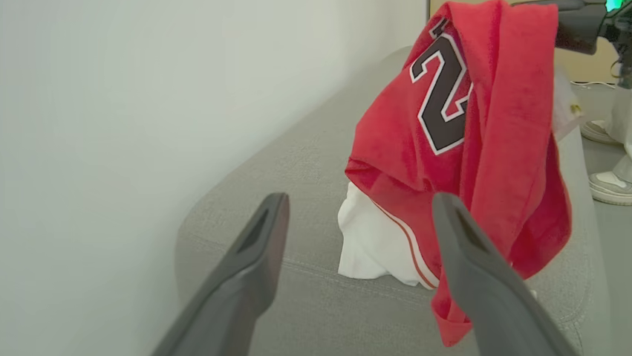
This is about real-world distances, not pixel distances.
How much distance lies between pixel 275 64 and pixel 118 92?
326 mm

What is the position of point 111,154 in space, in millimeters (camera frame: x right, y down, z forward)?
(-270, -32, 520)

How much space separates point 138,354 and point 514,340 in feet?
2.267

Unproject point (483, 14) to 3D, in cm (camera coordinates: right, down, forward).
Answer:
(10.3, -10.1, 20.7)

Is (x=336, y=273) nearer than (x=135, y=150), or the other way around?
(x=336, y=273)

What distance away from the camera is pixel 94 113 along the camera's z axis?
1.602 ft

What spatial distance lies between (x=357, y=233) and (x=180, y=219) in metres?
0.377

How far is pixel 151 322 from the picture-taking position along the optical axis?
25.02 inches

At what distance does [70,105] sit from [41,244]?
0.552ft

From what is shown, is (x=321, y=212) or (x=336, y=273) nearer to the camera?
(x=336, y=273)

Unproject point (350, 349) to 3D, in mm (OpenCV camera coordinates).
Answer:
(36, 180, 392)

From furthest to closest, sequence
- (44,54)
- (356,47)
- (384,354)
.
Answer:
(356,47), (44,54), (384,354)

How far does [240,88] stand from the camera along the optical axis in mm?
692

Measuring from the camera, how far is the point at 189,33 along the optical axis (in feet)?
1.866

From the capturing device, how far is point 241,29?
65.3 cm

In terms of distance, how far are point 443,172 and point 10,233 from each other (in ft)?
1.546

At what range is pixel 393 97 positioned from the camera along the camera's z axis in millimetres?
277

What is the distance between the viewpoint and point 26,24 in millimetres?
400

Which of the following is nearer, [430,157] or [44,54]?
[430,157]

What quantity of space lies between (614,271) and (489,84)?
76.4cm

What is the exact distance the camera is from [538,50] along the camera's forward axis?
18.9 cm

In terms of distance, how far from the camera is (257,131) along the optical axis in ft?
2.481

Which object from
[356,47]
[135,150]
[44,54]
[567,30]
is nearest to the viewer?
[567,30]
